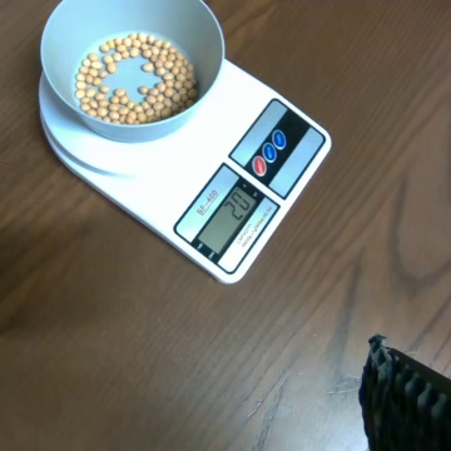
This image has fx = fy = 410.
[request] how about the bowl at 85,20, up or down from the gripper axis in the gripper cam?
[reply] Up, toward the bowl at 85,20.
[request] The gripper must shift which way to line up with the small round blue button at 279,139, left or right?
[reply] Confirmed: right.
[request] Let me know the depth of the small round blue button at 279,139. [metres]
[reply] I'd estimate 0.325m.
